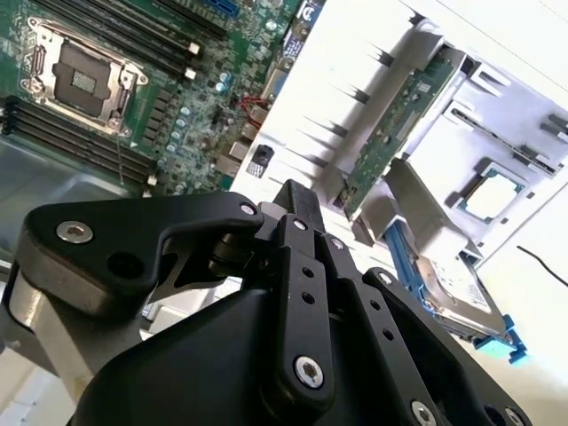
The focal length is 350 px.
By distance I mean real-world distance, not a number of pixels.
Going straight from the spot at pixel <138, 187> to the spot at pixel <380, 293> covers 13.0 inches.
Between the spot at pixel <433, 229> and the spot at pixel <496, 213>, the one that comes first in depth is the spot at pixel <433, 229>.
Depth-wise, of the spot at pixel <380, 293> and the spot at pixel <469, 227>, the nearer is the spot at pixel <380, 293>.
The camera is separated from the spot at pixel <138, 187> by 14.6 inches.
In the comparison between the spot at pixel <42, 203> and the spot at pixel <333, 122>, the closer to the camera is the spot at pixel <42, 203>.
